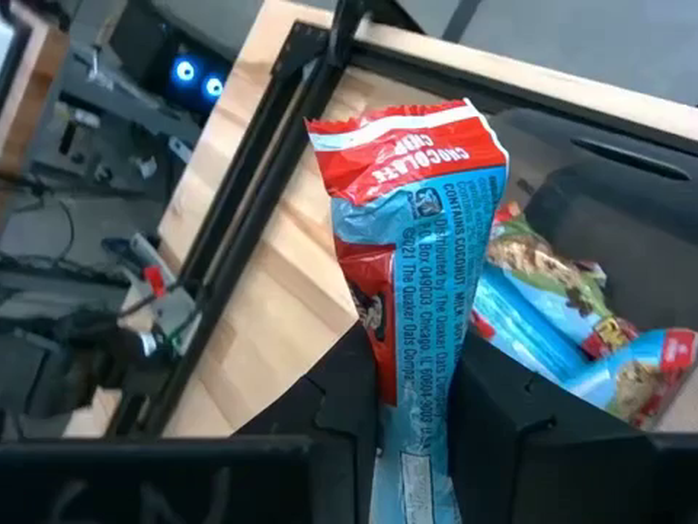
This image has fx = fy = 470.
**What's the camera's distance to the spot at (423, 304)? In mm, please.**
78 millimetres.

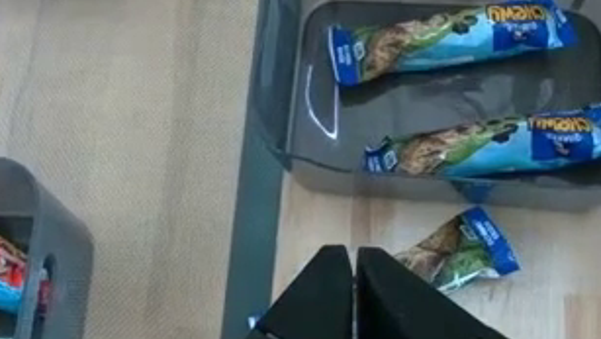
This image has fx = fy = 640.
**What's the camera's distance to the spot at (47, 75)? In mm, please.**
389 millimetres.

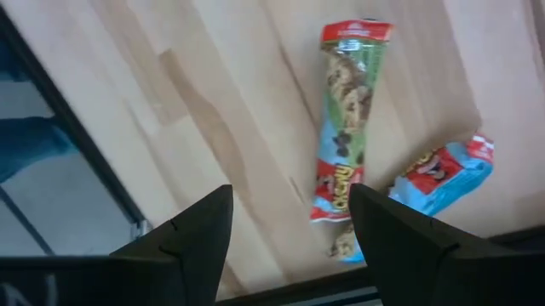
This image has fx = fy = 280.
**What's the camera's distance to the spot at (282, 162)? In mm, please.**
207 millimetres.

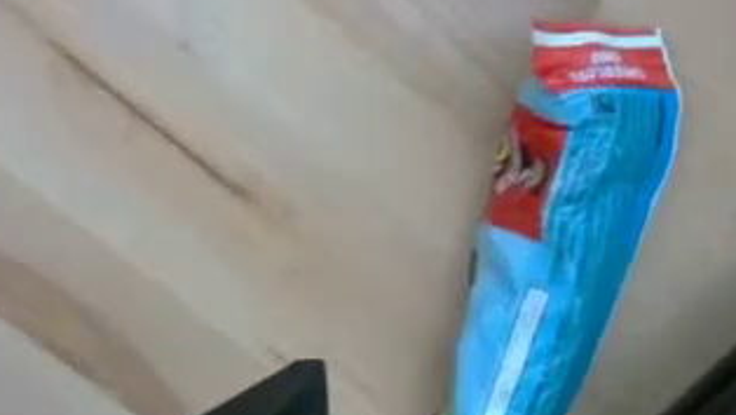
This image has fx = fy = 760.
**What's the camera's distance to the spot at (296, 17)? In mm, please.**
188 millimetres.

